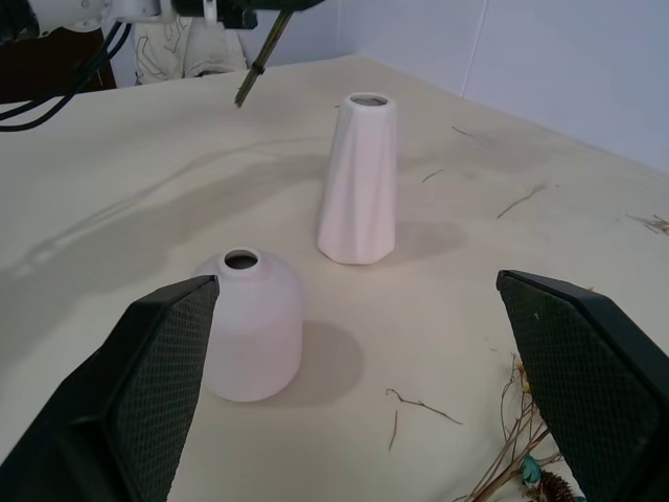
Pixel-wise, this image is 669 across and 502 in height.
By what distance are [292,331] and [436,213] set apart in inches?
10.68

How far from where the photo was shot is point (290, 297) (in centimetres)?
24.2

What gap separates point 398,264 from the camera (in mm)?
393

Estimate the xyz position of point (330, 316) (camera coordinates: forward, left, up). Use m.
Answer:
(0.337, -0.001, -0.055)

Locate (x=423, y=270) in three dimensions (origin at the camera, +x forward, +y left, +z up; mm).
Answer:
(388, -89, -20)

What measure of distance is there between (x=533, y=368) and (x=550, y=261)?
36.8 cm

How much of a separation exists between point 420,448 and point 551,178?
0.44 m

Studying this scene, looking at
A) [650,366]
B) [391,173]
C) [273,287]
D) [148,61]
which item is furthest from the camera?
[148,61]

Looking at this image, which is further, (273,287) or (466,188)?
(466,188)

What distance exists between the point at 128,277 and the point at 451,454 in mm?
288

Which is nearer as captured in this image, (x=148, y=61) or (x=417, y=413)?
(x=417, y=413)

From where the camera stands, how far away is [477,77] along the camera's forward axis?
76.6cm

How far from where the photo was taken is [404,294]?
363 millimetres

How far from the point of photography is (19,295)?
332mm

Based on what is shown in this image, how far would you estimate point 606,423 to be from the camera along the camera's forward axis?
6.4 centimetres

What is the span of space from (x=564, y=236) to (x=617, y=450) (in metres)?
0.44

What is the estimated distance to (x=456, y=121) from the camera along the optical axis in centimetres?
68.9

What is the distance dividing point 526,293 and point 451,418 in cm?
21.2

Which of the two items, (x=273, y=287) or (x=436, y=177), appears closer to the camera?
(x=273, y=287)

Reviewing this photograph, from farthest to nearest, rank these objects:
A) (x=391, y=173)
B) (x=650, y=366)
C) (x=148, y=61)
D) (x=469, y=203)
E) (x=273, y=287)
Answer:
(x=148, y=61) > (x=469, y=203) > (x=391, y=173) > (x=273, y=287) > (x=650, y=366)

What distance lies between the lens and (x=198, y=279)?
0.309ft

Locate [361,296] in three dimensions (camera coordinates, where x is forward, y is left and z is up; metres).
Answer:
(0.357, -0.028, -0.041)

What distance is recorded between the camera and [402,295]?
36.2 cm
